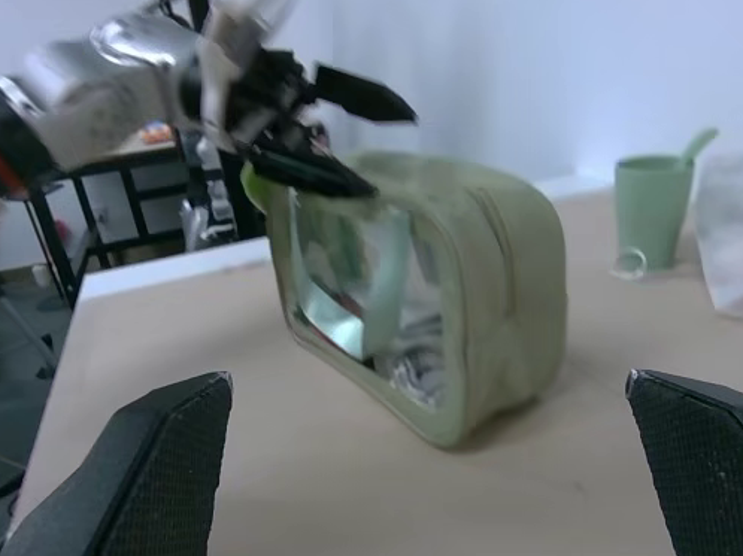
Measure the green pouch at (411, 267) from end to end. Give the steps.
Real size: about 18.4 cm
Edge pixels: (396, 154), (435, 442)
Apparent size = sqrt((435 - 396)^2 + (442 - 154)^2) = 291 px
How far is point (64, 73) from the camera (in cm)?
35.0
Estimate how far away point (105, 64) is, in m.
0.36
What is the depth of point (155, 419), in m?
0.07
